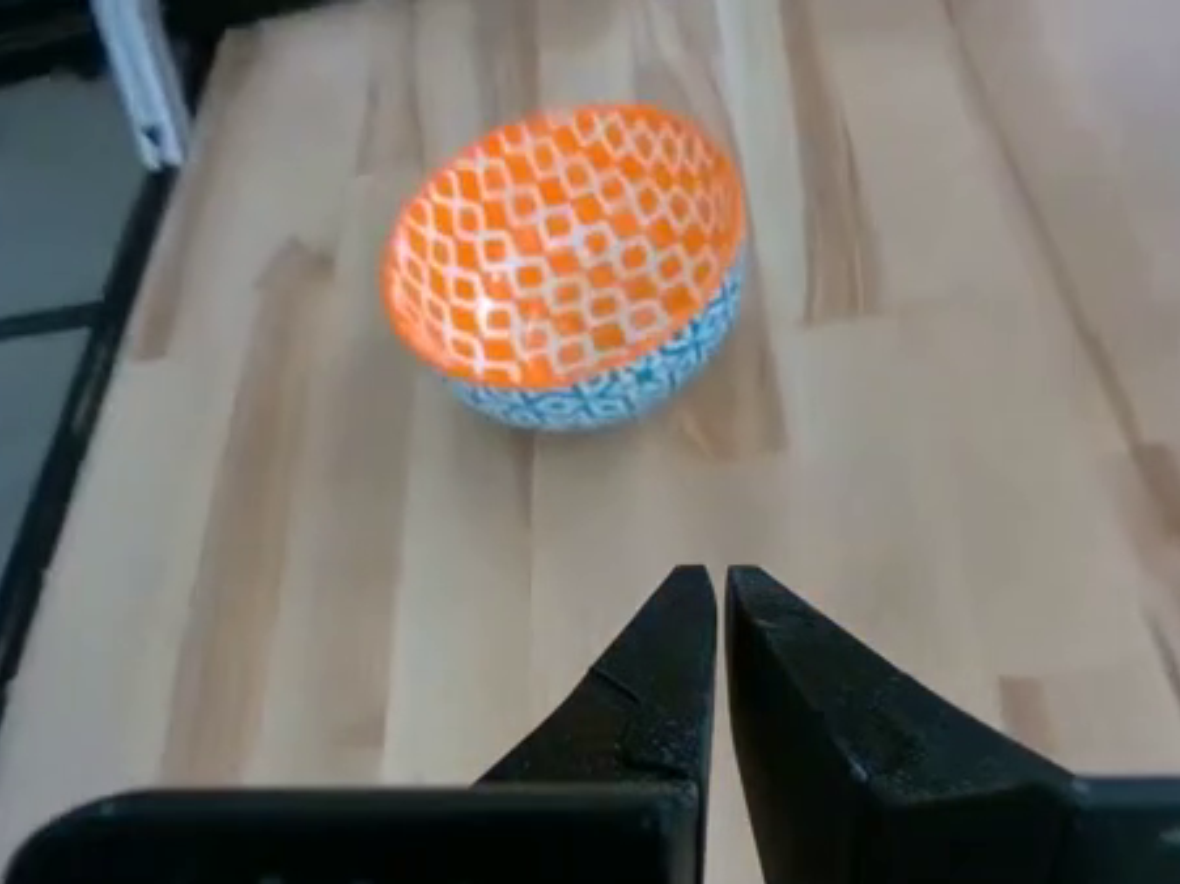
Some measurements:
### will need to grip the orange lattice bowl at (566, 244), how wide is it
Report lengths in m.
0.114 m

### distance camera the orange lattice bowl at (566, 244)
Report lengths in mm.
314 mm

